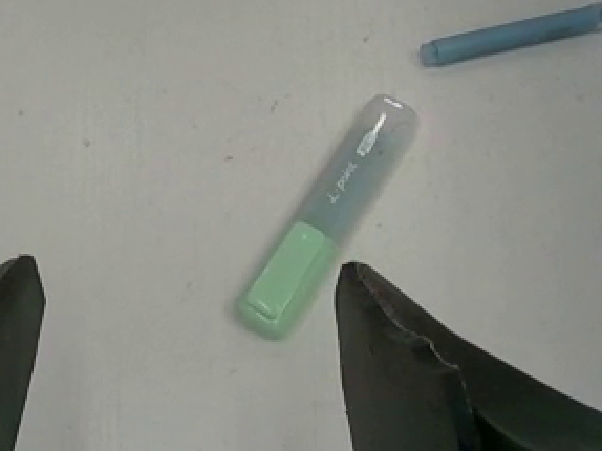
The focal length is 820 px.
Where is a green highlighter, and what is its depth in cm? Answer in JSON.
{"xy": [332, 217], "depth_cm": 33.5}
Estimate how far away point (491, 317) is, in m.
0.32
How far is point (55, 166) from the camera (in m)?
0.37
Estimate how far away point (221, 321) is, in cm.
33.2
